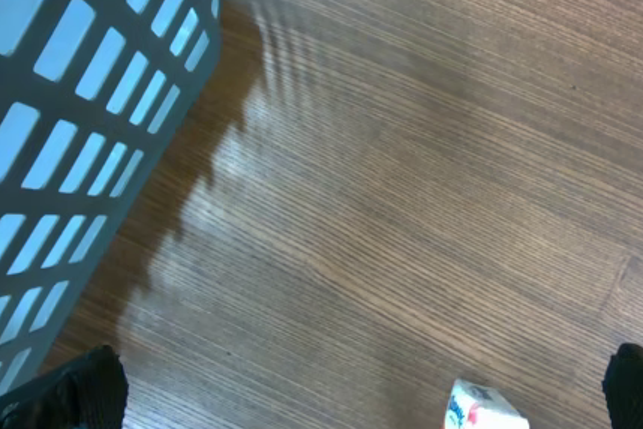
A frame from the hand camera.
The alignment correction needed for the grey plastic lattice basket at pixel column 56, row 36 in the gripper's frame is 3.6 in left and 2.1 in up.
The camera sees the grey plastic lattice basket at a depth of 5.6 in.
